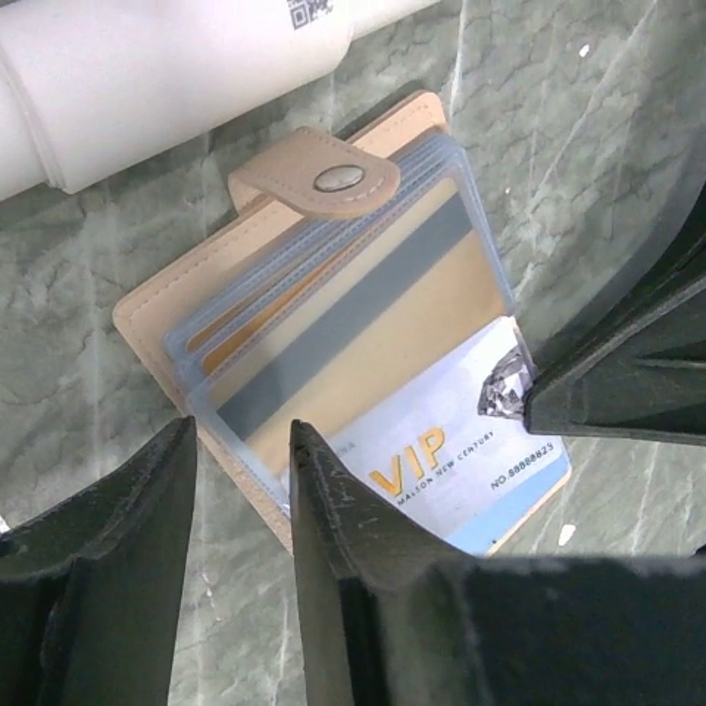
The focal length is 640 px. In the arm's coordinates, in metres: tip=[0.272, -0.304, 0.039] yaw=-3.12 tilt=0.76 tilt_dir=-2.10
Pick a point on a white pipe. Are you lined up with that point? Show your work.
White pipe: pixel (97, 80)
Where the gripper would land if lowered vertically: (222, 415)
Error right in the image ≈ -0.031 m
Error up in the image ≈ 0.074 m
Image right, in the arm's axes = (cos(yaw), sin(yaw)) = (cos(-3.12), sin(-3.12)) = (-1.000, -0.022)
Image up, in the arm's axes = (-sin(yaw), cos(yaw)) = (0.022, -1.000)
Move = error right · image right + error up · image up = -0.031 · (-1.000, -0.022) + 0.074 · (0.022, -1.000) = (0.033, -0.073) m
New position = tip + move = (0.272, -0.304) + (0.033, -0.073) = (0.305, -0.377) m
Length of the move = √(0.033² + (-0.073)²) = 0.080 m
Lined up (within 0.02 m)? 0.080 ≥ 0.02, so no
